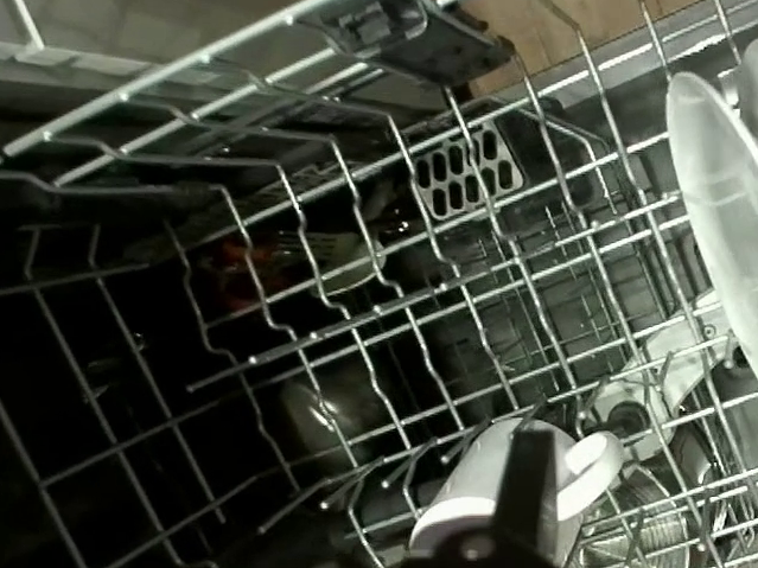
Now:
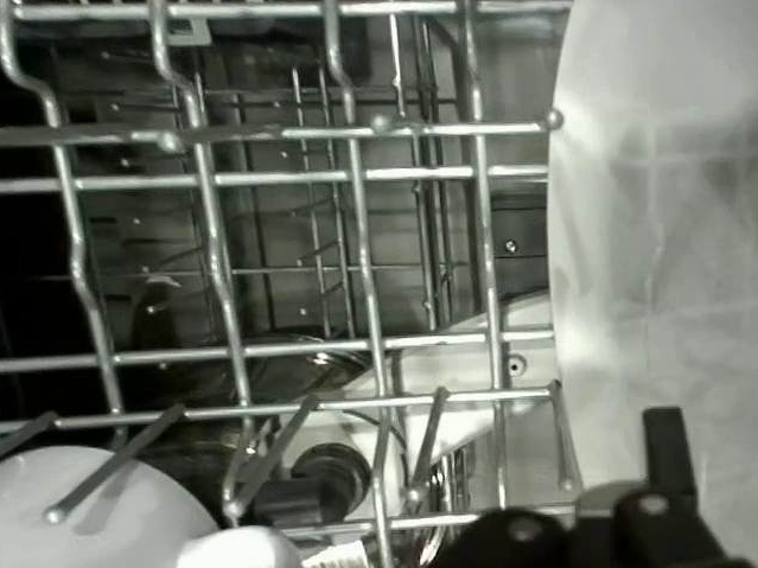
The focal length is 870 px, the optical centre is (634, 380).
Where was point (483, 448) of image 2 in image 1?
[710, 381]
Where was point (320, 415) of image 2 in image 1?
[613, 386]
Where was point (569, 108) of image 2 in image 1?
[685, 187]
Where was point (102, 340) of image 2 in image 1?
[502, 374]
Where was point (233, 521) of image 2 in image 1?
[584, 441]
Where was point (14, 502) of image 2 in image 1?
[493, 443]
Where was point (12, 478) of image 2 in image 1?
[488, 437]
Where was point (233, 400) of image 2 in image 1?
[567, 388]
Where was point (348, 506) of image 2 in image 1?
[639, 428]
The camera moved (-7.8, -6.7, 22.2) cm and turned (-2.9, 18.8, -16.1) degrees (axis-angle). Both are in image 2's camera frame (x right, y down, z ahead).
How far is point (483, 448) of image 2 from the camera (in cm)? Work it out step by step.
Same point in image 1: (710, 381)
Lens distortion: small
With the camera's turn undone = (710, 381) rotated by (2.9, -18.8, 16.1) degrees = (427, 317)
Shift in y = 317 - 448 = -131 px
Pixels from centre = 317 - 380 = -63 px
Depth = (focal length × move down - pixels from centre × move ahead) / shift = (870 × (-6.7) - (-63) × 22.2) / (-131) = (-5829 - (-1398.6)) / (-131) = -4430.4 / (-131) = 33.8 cm
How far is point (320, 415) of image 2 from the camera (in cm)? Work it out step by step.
Same point in image 1: (613, 386)
Lens distortion: small
With the camera's turn undone = (613, 386) rotated by (2.9, -18.8, 16.1) degrees = (324, 293)
Shift in y = 293 - 415 = -122 px
Pixels from centre = 293 - 380 = -87 px
Depth = (focal length × move down - pixels from centre × move ahead) / shift = (870 × (-6.7) - (-87) × 22.2) / (-122) = (-5829 - (-1931.4)) / (-122) = -3897.6 / (-122) = 31.9 cm
